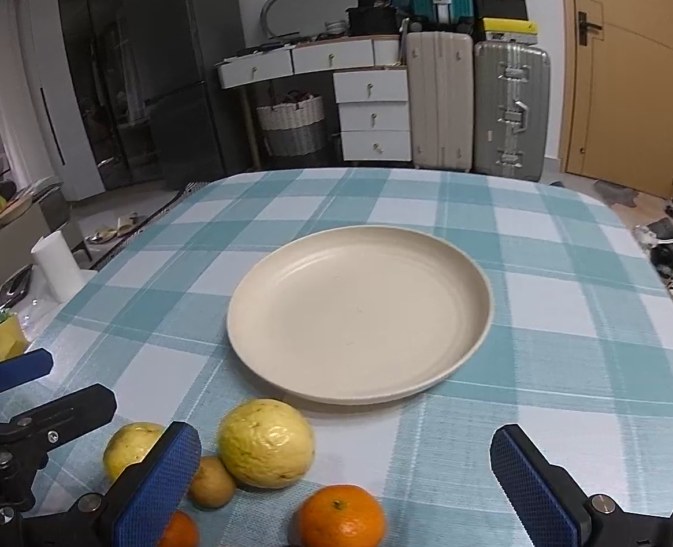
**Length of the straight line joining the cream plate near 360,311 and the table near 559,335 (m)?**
0.17 m.

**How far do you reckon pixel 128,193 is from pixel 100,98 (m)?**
0.98 m.

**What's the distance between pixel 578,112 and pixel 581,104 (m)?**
0.07 m.

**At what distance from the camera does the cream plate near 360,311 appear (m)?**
0.29 m.

